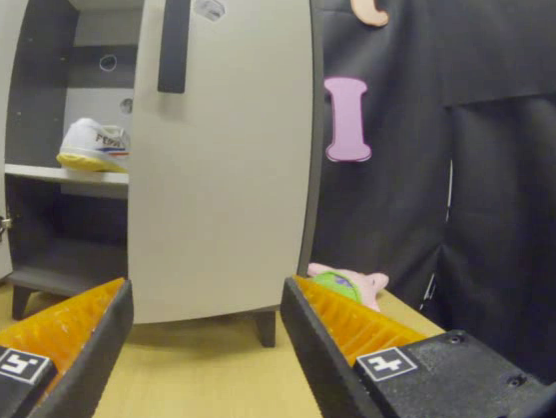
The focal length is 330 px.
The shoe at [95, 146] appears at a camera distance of 36.0 centimeters.
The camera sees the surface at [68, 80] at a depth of 56.2 centimeters.
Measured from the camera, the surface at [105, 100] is 60.1 centimeters away.
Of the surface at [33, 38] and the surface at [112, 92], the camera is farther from the surface at [112, 92].
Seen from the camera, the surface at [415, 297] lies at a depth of 120.6 centimeters.
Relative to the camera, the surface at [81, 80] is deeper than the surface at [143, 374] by 17.7 centimeters.
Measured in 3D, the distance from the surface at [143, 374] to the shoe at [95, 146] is 39.1 centimeters.
